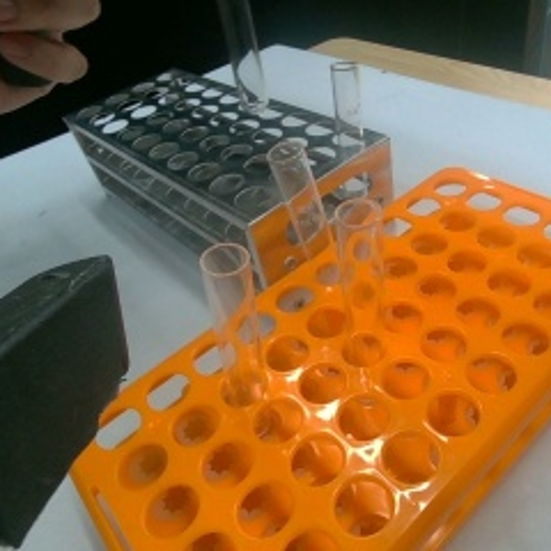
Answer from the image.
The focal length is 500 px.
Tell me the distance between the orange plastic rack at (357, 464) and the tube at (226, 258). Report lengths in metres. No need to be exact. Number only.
0.08
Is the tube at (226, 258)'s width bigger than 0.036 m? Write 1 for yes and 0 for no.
0
